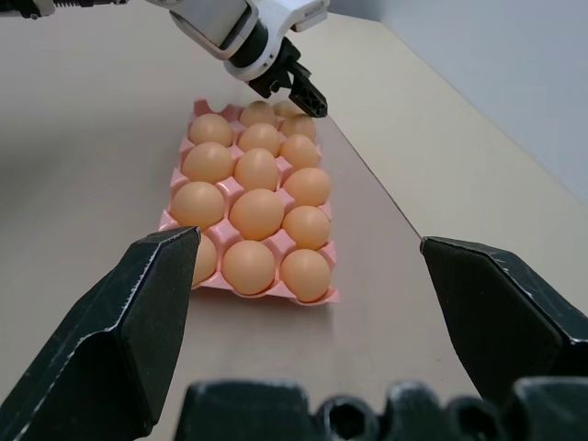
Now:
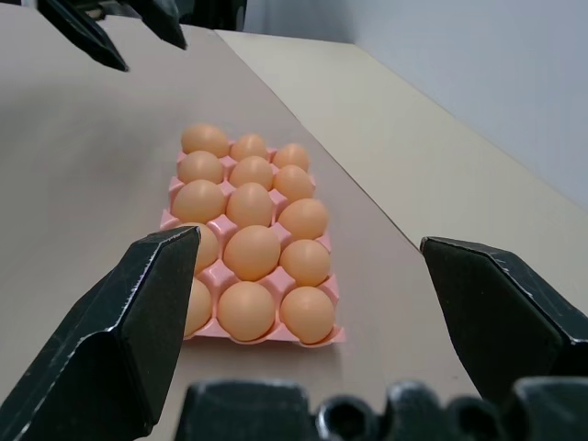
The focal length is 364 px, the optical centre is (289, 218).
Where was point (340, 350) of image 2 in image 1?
[333, 309]
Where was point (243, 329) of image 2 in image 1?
[245, 284]
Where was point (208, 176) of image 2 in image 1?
[217, 139]
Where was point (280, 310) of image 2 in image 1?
[280, 269]
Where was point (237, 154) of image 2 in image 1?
[246, 120]
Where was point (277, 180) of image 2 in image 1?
[283, 148]
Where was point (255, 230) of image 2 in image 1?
[261, 193]
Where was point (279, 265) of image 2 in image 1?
[282, 227]
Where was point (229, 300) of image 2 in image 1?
[233, 257]
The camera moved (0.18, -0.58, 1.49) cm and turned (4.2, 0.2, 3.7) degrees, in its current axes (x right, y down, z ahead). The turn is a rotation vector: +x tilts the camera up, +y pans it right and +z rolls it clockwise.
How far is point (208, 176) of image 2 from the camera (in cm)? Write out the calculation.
In image 1: (217, 139)
Lens distortion: small
Without the rotation = (217, 139) rotated by (-4.2, -0.2, -3.7) degrees = (213, 171)
Shift in x = 213 − 208 = 5 px, too small to triangulate
Depth by eye ≈ 32.5 cm
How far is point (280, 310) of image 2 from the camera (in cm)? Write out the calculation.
In image 1: (280, 269)
Lens distortion: small
Without the rotation = (280, 269) rotated by (-4.2, -0.2, -3.7) degrees = (283, 297)
Shift in y = 297 − 310 = -13 px
Pixels from centre = 297 − 218 = 79 px
Depth = (focal length × move down − pixels from centre × move ahead) / shift = (364 × (-0.58) − 79 × 1.49) / (-13) = (-211.12 − 117.71) / (-13) = -328.83 / (-13) = 25.3 cm
